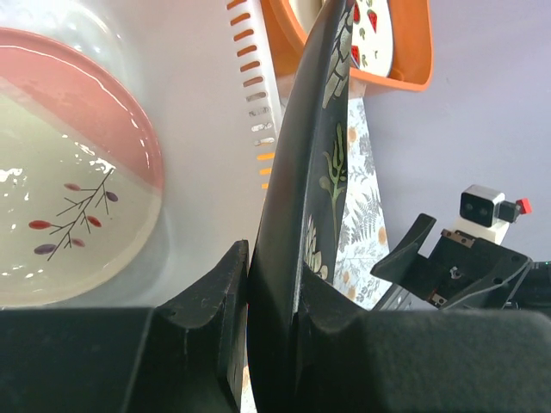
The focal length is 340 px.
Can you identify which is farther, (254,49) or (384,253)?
(384,253)

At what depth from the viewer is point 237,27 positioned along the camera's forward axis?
0.258 meters

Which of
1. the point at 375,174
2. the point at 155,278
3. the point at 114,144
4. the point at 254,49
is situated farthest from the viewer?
the point at 375,174

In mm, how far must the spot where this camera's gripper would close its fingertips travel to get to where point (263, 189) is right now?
133

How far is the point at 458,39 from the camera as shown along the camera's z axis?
60.1cm

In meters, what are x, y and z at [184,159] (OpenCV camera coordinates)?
(-0.081, -0.048, 0.324)

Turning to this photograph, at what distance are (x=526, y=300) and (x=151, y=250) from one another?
1.450 feet

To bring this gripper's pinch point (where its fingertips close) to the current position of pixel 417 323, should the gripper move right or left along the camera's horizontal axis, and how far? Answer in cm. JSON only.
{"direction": "right", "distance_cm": 1.6}

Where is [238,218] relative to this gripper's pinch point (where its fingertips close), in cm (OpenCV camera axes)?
(-2.6, -1.1, 14.9)

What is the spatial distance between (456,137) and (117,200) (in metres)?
0.627

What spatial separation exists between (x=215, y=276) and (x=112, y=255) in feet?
0.771

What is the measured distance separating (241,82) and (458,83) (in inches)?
21.04

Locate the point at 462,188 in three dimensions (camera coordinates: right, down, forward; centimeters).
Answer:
(39.3, -4.2, 67.8)

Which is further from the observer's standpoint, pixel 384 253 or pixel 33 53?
pixel 384 253

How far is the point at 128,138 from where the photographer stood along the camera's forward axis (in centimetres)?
31.7

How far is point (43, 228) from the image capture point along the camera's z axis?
0.264 metres

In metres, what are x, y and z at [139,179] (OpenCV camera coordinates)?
(-0.123, -0.029, 0.323)

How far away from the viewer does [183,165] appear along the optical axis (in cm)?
32.6

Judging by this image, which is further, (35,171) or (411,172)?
(411,172)

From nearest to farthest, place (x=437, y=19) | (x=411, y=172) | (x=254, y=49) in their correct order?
1. (x=254, y=49)
2. (x=437, y=19)
3. (x=411, y=172)

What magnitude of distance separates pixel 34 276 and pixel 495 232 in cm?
47.4

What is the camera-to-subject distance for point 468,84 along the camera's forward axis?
24.16 inches

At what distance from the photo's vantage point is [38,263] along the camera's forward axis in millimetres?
260

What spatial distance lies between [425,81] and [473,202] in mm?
197

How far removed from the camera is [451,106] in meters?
0.642

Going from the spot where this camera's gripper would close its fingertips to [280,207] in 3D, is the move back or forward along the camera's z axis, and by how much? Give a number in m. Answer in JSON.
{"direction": "back", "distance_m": 0.037}

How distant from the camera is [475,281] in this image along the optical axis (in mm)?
371
